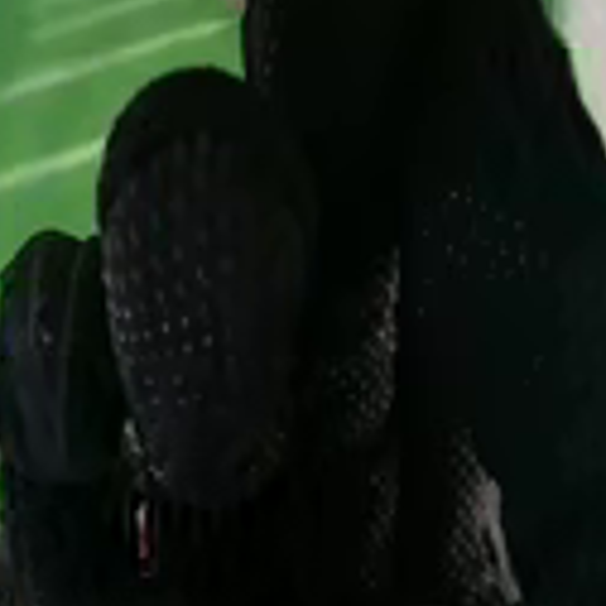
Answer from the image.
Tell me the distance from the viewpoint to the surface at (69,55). 111.0 centimeters
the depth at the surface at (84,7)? 109.4 centimeters
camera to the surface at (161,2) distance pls 113.6 centimeters
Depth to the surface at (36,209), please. 117.8 centimeters
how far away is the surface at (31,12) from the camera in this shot 106.6 centimeters
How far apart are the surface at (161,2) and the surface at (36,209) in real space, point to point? 39.0 centimeters
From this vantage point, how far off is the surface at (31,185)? 116.0 centimeters
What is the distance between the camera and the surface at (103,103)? 115.4 centimeters
